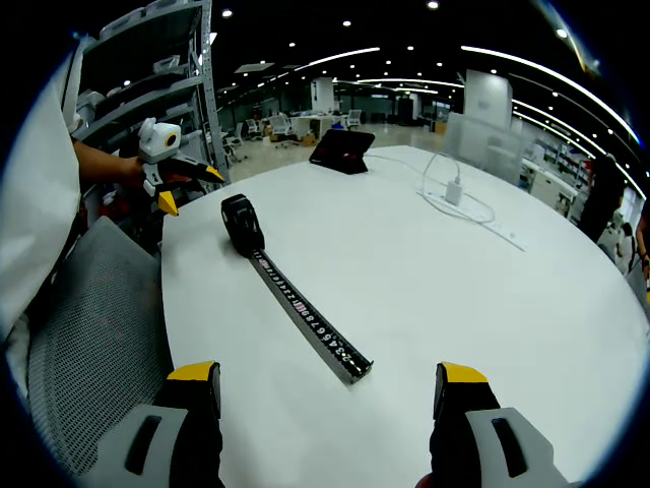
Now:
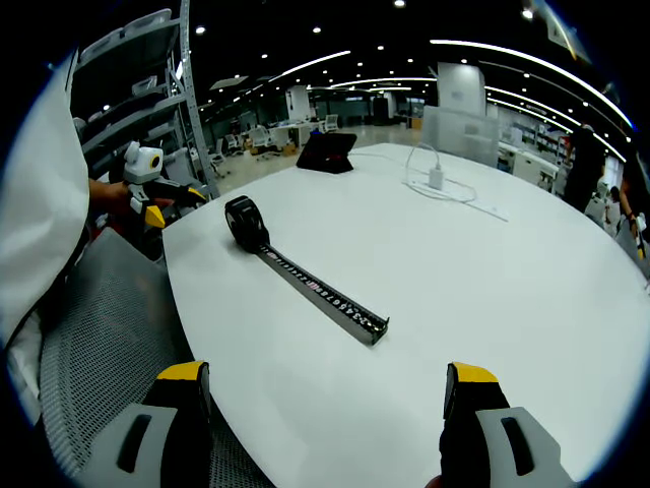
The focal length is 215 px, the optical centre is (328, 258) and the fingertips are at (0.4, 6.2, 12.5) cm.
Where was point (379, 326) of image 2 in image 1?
[361, 367]
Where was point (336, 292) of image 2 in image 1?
[323, 319]
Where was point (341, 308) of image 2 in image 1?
[325, 339]
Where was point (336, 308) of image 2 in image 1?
[319, 338]
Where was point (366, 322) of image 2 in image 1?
[348, 360]
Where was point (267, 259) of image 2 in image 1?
[258, 267]
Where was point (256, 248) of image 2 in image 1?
[249, 253]
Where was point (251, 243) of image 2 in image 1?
[244, 247]
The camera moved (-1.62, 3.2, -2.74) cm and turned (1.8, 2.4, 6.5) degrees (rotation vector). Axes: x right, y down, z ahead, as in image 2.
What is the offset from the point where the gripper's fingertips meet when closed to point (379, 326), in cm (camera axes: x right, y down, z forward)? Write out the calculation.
Match in image 1: (361, 367)
Lens distortion: too large to triangulate
Depth by eye ≈ 19.7 cm
Right of the camera ≈ 4.9 cm
Down from the camera ≈ 6.6 cm
Offset = (right, down, depth) - fingertips = (4.9, 6.6, 19.7) - (0.4, 6.2, 12.5) = (4.5, 0.4, 7.2) cm
Is that point where the fingertips would close? no
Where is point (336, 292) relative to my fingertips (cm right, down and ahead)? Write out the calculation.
Match in image 1: (323, 319)
Lens distortion: small
With the camera's turn undone = (323, 319) rotated by (-1.8, -2.4, -6.5) degrees = (321, 327)
Disparity in y = 327 - 292 = 35 px
Pixels from centre = 327 - 258 = 69 px
Depth = (focal length × move down - pixels from centre × move ahead) / disparity = (215 × 3.2 - 69 × (-2.74)) / 35 = (688 - (-189.06)) / 35 = 877.06 / 35 = 25.1 cm
Right of the camera = (x - centre x) × depth / focal length = (336 - 328) × 25.1 / 215 = 0.9 cm
Down from the camera = (y - centre y) × depth / focal length = (292 - 258) × 25.1 / 215 = 4.0 cm
Offset = (right, down, depth) - fingertips = (0.9, 4.0, 25.1) - (0.4, 6.2, 12.5) = (0.5, -2.2, 12.6) cm
Is that point where the fingertips would close? no
